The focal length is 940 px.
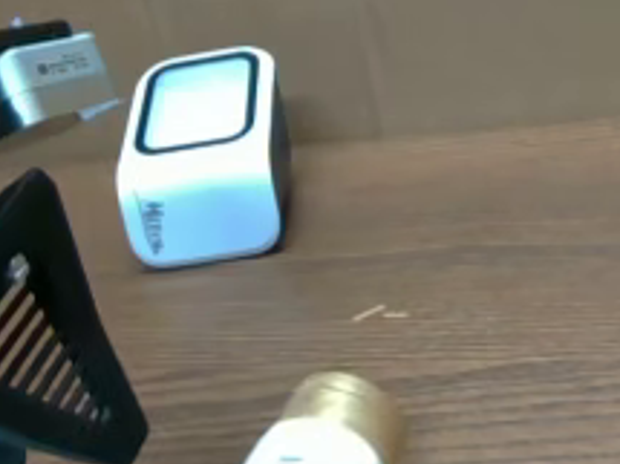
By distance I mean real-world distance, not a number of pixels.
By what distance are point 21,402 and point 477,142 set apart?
429 millimetres

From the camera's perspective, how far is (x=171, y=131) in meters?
0.553

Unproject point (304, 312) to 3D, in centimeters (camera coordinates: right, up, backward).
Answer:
(-0.2, -4.0, -48.2)

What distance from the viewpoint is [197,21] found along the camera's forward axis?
0.661 meters

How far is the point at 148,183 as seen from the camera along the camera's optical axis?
0.530m

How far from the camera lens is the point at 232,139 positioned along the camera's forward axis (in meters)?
0.534

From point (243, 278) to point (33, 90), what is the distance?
0.267m

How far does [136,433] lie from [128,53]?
47.1 centimetres

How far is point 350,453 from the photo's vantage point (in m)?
0.320

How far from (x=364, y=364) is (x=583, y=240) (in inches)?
5.43

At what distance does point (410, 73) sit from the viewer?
63.2 centimetres

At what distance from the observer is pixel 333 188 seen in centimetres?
60.1

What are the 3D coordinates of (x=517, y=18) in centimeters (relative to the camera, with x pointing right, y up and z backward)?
(13.5, 13.9, -59.0)

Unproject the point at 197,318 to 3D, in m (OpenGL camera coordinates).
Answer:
(-0.057, -0.044, -0.500)

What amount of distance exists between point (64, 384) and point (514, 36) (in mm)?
432

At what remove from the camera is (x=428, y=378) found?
0.411 meters

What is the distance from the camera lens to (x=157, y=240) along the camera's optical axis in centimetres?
54.3
